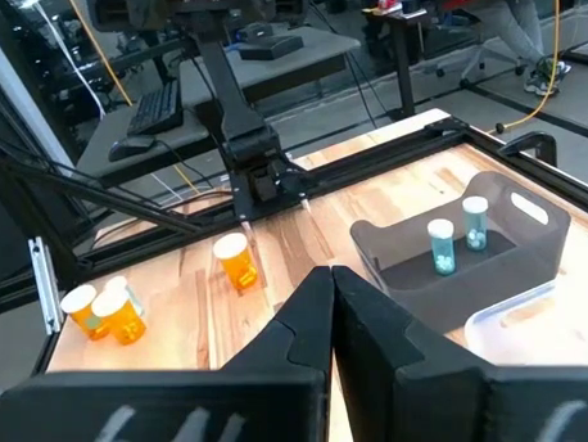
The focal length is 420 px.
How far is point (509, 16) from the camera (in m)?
2.602
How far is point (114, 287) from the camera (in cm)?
54.4
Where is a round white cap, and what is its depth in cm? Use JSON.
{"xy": [80, 296], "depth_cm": 54.9}
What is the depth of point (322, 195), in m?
0.719
